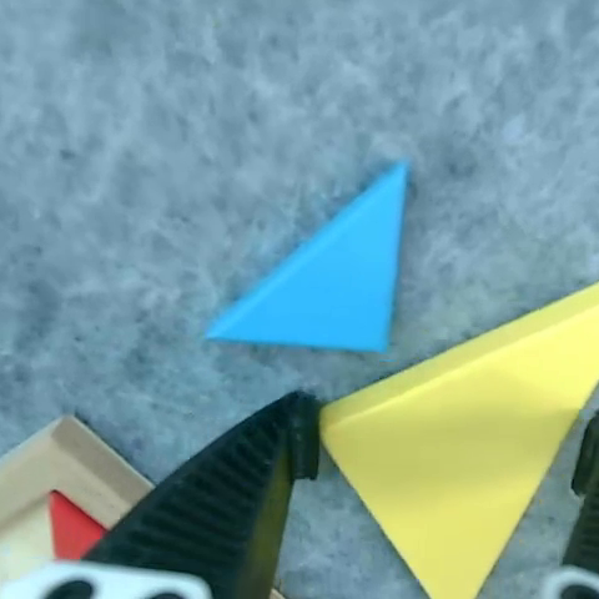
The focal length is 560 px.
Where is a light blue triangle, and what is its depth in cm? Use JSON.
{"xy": [327, 281], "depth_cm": 9.9}
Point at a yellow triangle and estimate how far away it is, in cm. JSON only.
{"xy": [489, 387], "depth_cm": 10.8}
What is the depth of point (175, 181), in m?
0.10
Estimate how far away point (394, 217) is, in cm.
9.5
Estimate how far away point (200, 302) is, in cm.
11.0
